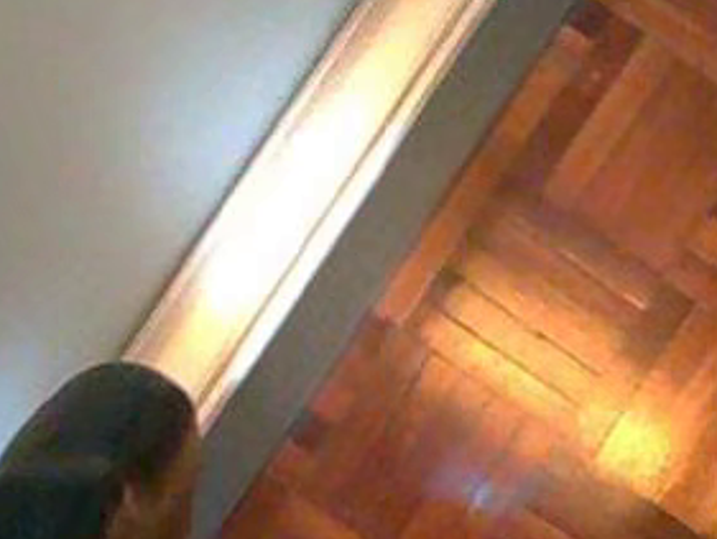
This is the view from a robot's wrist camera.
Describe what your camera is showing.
A dark, rounded object is at the lower left, beside a brightly lit strip of trim and a grey band that run diagonally between a pale surface and a reddish-brown parquet floor.

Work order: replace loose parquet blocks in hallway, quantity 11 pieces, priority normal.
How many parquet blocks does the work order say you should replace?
The work order says to replace 11 pieces.

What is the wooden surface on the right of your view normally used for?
It is a floor, used for walking and standing on.

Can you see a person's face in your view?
No, there isn't one.

Give the depth of the surface at x=623, y=243 relative to the camera. [inches] Roughly is fine.
27 inches

